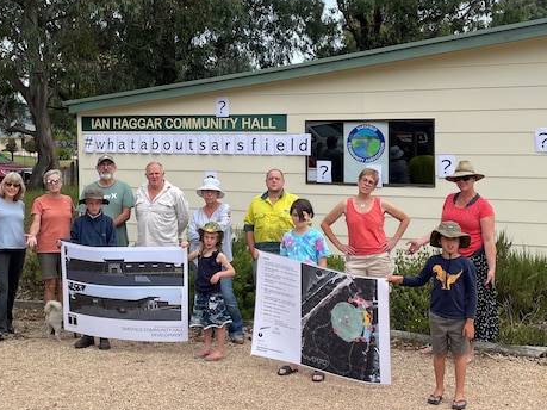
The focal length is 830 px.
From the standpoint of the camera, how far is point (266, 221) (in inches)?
280

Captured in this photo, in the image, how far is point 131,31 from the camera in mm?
20863

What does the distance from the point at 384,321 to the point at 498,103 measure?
13.8 ft

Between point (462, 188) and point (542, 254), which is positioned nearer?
point (462, 188)

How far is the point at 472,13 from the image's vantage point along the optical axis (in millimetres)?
24397

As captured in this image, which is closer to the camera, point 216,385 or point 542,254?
point 216,385

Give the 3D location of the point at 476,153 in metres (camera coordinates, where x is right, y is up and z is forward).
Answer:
(2.27, 0.58, 9.33)

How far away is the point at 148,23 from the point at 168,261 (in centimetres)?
1423

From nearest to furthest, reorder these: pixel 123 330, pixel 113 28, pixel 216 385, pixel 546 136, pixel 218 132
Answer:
pixel 216 385
pixel 123 330
pixel 546 136
pixel 218 132
pixel 113 28

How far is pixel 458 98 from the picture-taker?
9.39 m

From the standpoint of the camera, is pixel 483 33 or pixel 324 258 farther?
pixel 483 33

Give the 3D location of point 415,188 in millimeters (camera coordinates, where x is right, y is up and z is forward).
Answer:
(1651, 189, 9697)

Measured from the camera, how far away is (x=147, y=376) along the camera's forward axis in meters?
6.38

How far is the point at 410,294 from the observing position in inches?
307

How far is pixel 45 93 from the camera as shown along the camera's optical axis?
20.1m

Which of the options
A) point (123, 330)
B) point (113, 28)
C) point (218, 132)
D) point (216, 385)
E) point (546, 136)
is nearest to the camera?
point (216, 385)

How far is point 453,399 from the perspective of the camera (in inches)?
226

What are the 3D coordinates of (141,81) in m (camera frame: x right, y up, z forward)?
(-3.44, 3.21, 21.37)

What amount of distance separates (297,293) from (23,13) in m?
16.1

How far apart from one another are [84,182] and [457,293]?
6.86 m

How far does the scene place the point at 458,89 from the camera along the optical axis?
9389 millimetres

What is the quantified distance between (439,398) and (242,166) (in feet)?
17.9

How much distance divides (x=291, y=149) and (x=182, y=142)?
1.56m
